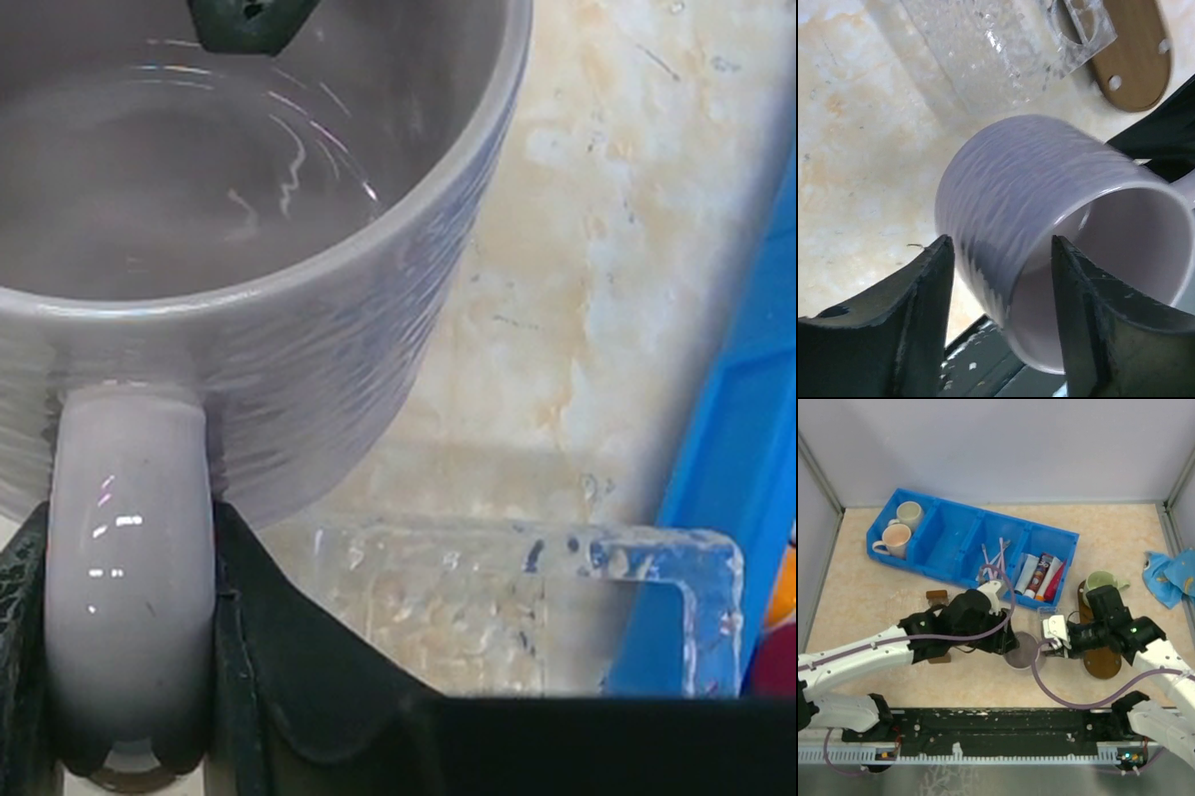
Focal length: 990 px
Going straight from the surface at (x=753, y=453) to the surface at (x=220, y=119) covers 18.8 centimeters.
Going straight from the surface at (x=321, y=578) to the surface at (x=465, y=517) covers 4.9 centimeters.
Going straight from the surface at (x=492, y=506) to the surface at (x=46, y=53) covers 20.4 centimeters.
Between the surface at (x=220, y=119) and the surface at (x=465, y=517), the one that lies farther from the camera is the surface at (x=465, y=517).
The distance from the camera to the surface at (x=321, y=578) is 29.0 centimeters.
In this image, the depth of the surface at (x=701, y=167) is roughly 35.8 centimeters.
